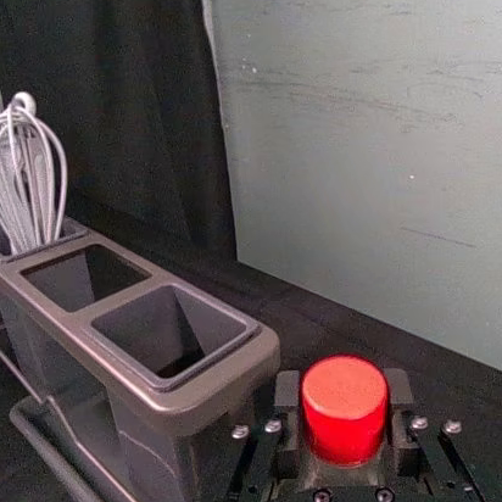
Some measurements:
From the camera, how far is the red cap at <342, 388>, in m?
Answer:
0.146 m
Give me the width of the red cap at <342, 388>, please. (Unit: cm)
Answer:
2.4 cm
